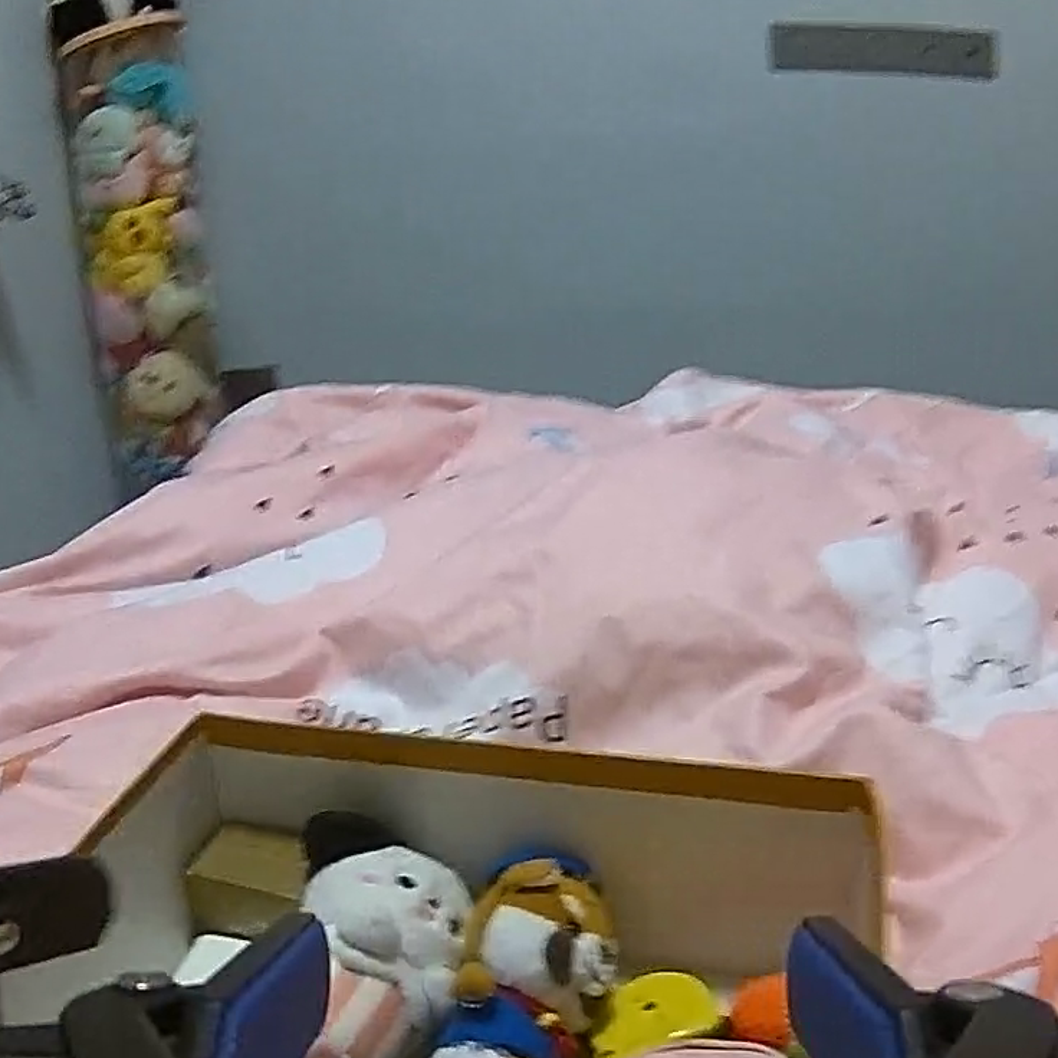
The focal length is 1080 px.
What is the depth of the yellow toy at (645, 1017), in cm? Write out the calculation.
Physical size ≈ 5.2 cm
Endpoints: (593, 1037), (712, 992)
Apparent size = √((712 − 593)² + (1037 − 992)²) = 127 px
Distance = focal length × physical size / apparent size = 1080 × 5.2 / 127 = 44.2 cm
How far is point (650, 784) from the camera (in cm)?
43.7
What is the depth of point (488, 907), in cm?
42.3
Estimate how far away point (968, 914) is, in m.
0.45
